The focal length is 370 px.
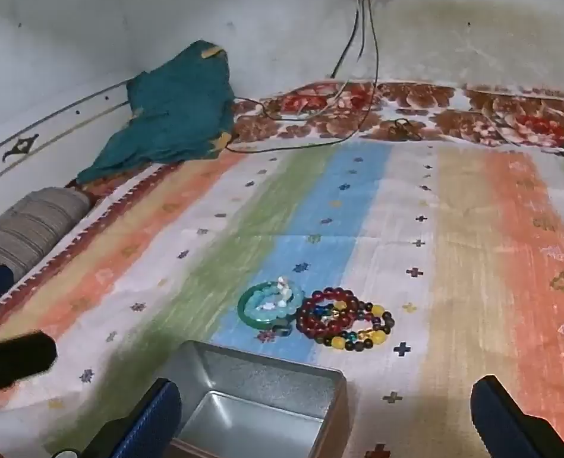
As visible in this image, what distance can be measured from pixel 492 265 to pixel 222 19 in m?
1.172

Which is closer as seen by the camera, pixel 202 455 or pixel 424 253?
pixel 202 455

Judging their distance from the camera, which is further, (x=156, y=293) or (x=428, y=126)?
(x=428, y=126)

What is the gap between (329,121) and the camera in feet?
3.171

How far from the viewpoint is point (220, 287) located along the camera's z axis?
454 millimetres

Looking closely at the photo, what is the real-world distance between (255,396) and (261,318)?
11.4 cm

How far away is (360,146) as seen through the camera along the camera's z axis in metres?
0.796

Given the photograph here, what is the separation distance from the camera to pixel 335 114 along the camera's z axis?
100.0cm

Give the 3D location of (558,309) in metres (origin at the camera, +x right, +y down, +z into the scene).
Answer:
(0.297, 0.077, 0.305)

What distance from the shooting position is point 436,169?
25.48 inches

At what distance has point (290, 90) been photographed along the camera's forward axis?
3.799ft

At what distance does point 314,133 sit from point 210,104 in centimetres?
37.3

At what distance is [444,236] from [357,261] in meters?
0.125

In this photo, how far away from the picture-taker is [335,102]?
106.2 centimetres

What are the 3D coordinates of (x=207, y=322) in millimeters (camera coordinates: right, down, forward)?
(-86, 104, 399)

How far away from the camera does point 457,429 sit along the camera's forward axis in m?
0.226

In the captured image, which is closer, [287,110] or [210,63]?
[287,110]

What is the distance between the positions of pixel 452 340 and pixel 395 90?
879 millimetres

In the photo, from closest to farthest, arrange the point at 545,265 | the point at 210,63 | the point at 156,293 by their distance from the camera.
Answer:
the point at 545,265
the point at 156,293
the point at 210,63

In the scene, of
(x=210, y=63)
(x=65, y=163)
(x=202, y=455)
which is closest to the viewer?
(x=202, y=455)

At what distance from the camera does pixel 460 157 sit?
0.681 metres

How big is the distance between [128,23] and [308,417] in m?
1.566

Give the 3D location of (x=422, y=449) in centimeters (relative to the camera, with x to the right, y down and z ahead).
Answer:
(10.1, 16.1, 21.9)
